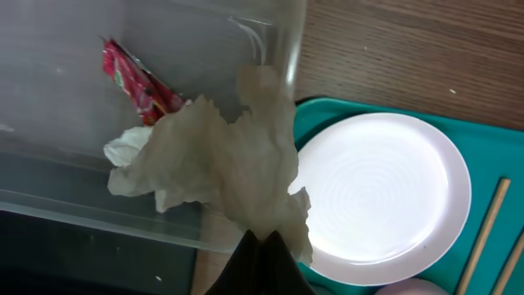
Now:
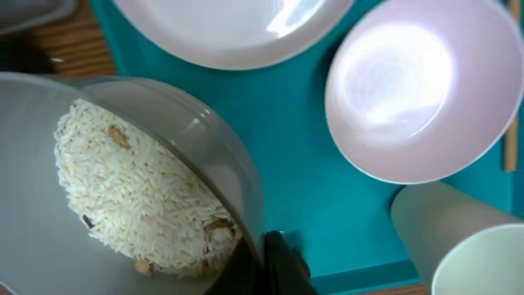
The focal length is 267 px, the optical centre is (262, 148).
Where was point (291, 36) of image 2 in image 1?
[368, 264]
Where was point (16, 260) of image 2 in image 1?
out of view
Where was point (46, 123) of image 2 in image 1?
out of view
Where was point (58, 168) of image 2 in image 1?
out of view
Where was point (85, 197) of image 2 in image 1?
out of view
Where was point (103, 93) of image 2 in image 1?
out of view
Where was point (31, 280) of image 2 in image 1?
out of view
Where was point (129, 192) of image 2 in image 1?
out of view
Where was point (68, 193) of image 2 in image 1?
out of view
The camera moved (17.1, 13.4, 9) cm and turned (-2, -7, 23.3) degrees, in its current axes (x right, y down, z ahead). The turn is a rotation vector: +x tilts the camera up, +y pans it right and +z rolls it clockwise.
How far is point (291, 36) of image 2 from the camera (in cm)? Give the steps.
Same point in image 1: (368, 264)
Lens distortion: small
Without the rotation = (368, 264) rotated by (2, 7, -23.3) degrees = (444, 200)
Disparity in y = 200 - 36 = 164 px
Pixels from centre = 200 - 148 = 52 px
Depth = (focal length * move down - pixels from centre * move ahead) / disparity = (267 * 13.4 - 52 * 9) / 164 = (3577.8 - 468) / 164 = 3109.8 / 164 = 19.0 cm
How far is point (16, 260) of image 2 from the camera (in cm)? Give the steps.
Same point in image 1: out of view, so can't triangulate
Depth ~ 10.9 cm
